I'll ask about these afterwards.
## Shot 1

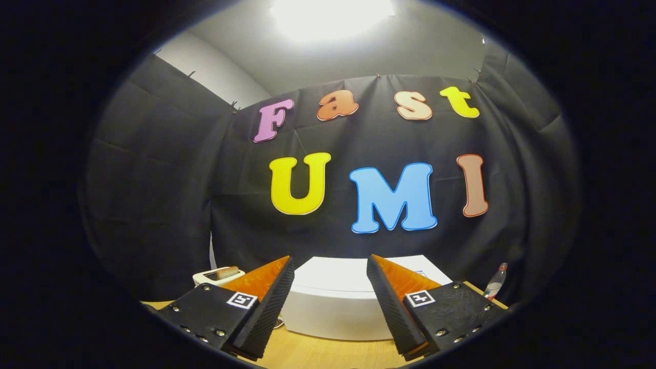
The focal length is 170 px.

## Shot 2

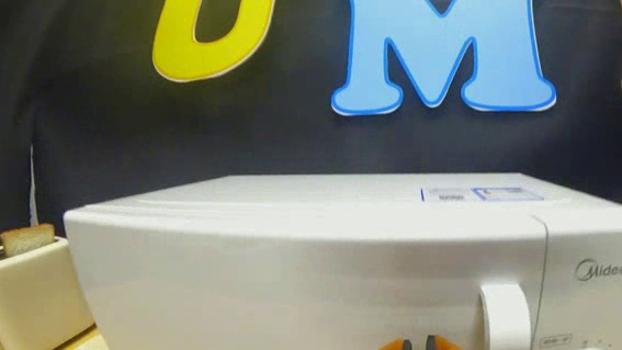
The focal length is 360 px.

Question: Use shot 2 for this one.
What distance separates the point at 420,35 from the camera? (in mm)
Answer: 488 millimetres.

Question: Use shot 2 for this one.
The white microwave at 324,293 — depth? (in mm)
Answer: 161 millimetres.

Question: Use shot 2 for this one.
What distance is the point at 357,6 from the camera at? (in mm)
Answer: 521 millimetres.

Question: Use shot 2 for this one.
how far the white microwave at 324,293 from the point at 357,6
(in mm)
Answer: 522 millimetres.

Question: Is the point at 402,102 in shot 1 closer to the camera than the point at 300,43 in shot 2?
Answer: No.

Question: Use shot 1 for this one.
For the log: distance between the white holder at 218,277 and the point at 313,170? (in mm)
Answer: 624 millimetres.

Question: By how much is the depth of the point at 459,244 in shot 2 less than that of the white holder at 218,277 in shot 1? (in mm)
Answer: 257 millimetres.

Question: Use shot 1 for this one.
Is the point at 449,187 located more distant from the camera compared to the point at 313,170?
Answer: No.

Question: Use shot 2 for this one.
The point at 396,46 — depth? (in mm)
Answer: 501 millimetres.

